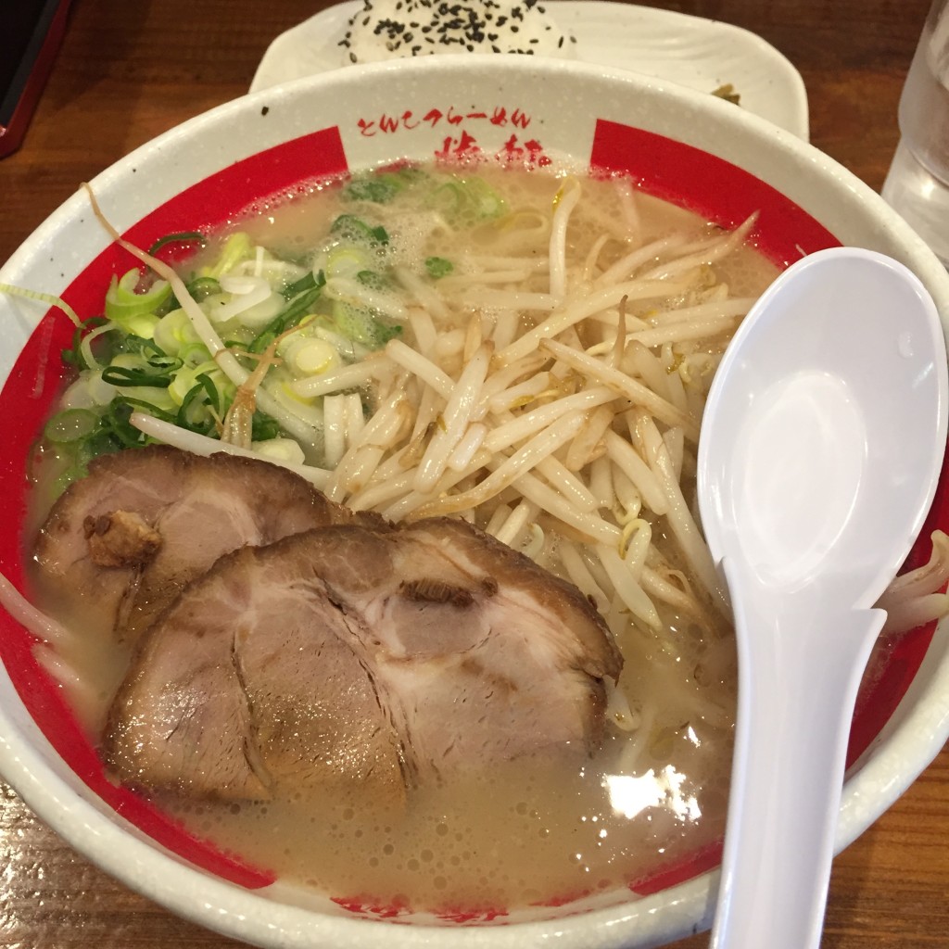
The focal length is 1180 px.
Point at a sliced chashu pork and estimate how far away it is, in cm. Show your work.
Location: (361, 667)
Edge pixels: (115, 702), (604, 633)
Apparent size = √((604 - 115)² + (702 - 633)²) = 494 px
Physical size ≈ 9.5 cm
Distance from the camera = focal length · physical size / apparent size = 1180 · 9.5 / 494 = 22.7 cm
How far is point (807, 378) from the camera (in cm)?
25.9
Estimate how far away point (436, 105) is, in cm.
30.8
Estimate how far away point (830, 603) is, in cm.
22.9
